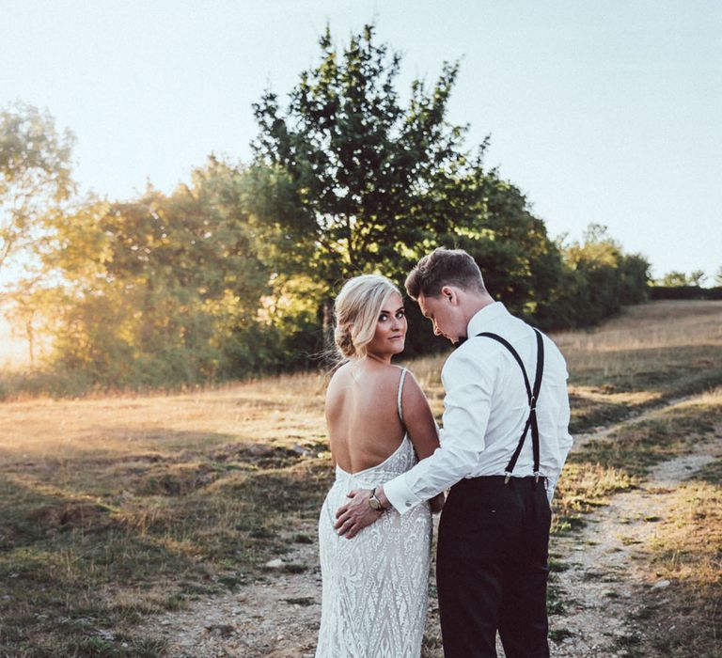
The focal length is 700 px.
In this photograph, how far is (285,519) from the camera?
334 inches

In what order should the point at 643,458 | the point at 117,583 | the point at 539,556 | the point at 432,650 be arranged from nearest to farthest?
the point at 539,556
the point at 432,650
the point at 117,583
the point at 643,458

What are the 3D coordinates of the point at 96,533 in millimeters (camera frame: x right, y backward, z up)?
(-2834, -7504, -2190)

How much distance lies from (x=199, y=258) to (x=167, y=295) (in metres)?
5.37

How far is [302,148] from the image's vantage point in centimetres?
1500

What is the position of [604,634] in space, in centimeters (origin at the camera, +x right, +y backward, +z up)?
(184, -529, -231)

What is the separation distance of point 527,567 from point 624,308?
5678cm

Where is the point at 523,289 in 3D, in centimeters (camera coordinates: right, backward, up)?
(668, -2886, 165)

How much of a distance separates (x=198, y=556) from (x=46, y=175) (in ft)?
81.1

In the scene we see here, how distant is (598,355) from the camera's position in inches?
1041

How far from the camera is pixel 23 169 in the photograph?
89.7 feet

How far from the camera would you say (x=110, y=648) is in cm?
493

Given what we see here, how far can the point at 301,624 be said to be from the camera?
5.66m

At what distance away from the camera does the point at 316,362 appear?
114 feet

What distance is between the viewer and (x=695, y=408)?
1563 centimetres

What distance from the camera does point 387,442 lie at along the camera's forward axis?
10.8ft

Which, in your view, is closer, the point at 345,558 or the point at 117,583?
the point at 345,558

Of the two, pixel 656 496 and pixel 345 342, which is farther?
pixel 656 496

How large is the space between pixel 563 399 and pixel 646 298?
2485 inches

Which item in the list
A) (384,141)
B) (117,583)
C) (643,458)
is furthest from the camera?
(384,141)

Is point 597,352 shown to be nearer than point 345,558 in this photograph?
No

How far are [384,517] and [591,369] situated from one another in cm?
2051

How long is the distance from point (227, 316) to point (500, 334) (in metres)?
31.7
